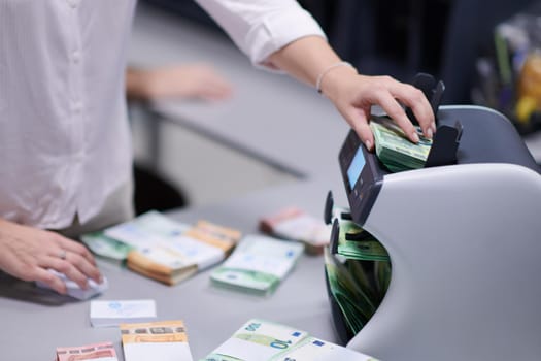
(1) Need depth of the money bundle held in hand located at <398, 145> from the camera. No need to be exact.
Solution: Approximately 1.6 m.
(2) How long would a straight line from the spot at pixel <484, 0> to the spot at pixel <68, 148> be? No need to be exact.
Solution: Estimated: 1.0 m.
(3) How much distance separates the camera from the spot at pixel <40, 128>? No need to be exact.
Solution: Depth: 1.8 m.
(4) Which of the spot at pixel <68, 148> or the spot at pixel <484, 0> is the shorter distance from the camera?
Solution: Pretty sure it's the spot at pixel <68, 148>.
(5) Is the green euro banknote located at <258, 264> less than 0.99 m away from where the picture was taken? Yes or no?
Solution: No.
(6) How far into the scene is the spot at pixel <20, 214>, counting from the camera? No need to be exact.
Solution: That's 1.8 m.
